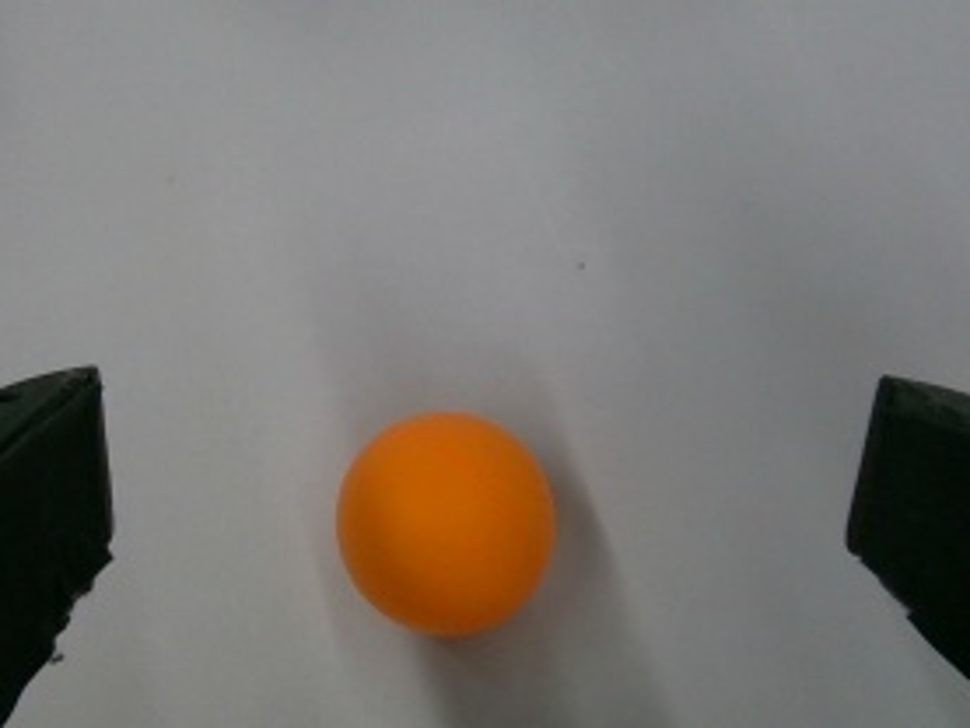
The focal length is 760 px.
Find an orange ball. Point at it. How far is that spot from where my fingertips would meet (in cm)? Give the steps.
Where the fingertips would meet: at (461, 394), depth ≈ 11.2 cm
Orange ball: at (446, 523), depth ≈ 12.4 cm
Forward = object depth - fingertip depth = 12.4 - 11.2 = 1.2 cm
Right of the fingertips ≈ -0.1 cm
Down from the fingertips ≈ 2.2 cm
Distance = sqrt(forward^2 + right^2 + down^2) = sqrt(1.2^2 + (-0.1)^2 + 2.2^2) = 2.5 cm
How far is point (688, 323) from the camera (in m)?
0.165
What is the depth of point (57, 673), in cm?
15.6
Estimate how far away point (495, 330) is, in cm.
16.9
